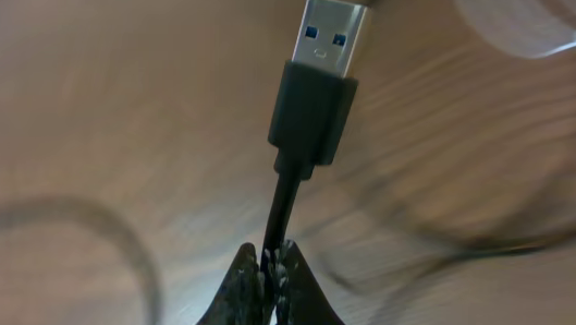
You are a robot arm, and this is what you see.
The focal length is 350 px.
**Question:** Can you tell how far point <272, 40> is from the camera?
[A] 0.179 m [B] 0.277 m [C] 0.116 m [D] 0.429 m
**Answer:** [B] 0.277 m

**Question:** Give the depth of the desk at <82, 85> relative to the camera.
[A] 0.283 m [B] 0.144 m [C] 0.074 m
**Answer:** [A] 0.283 m

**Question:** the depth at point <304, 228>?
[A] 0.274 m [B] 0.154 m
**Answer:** [A] 0.274 m

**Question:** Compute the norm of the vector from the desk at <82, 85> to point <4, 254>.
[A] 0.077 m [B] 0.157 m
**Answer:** [B] 0.157 m

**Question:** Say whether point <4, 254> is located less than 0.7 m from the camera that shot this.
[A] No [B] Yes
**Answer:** [B] Yes

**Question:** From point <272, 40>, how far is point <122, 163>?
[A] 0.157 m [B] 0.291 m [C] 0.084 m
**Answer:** [A] 0.157 m

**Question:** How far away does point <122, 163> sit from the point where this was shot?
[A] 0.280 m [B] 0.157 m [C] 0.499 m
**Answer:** [A] 0.280 m

